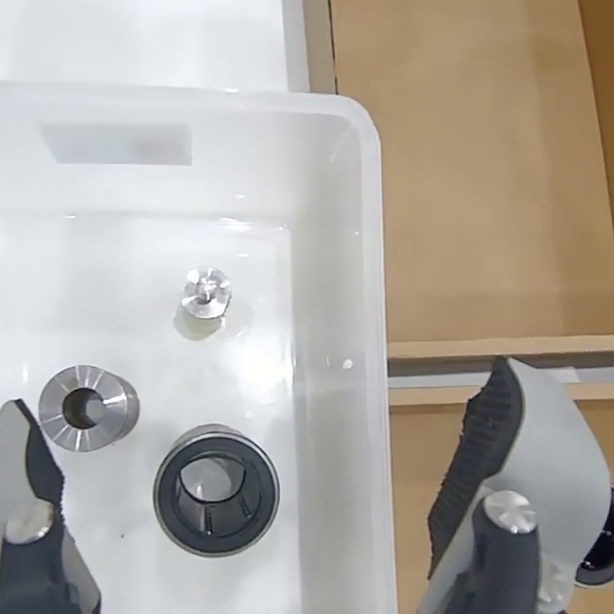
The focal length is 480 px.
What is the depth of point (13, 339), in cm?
25.0
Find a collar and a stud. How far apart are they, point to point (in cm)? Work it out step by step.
Collar: pixel (88, 405), depth ≈ 21.6 cm
Stud: pixel (203, 290), depth ≈ 22.0 cm
Offset across the image ≈ 7.4 cm
Depth offset = 22.0 - 21.6 = 0.4 cm
Straight-line distance = sqrt(offset across the image^2 + depth offset^2) = sqrt(7.4^2 + 0.4^2) = 7.4 cm
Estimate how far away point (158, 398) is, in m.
0.260
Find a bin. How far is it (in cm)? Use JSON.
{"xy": [109, 96], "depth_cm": 17.5}
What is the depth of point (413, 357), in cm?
21.6
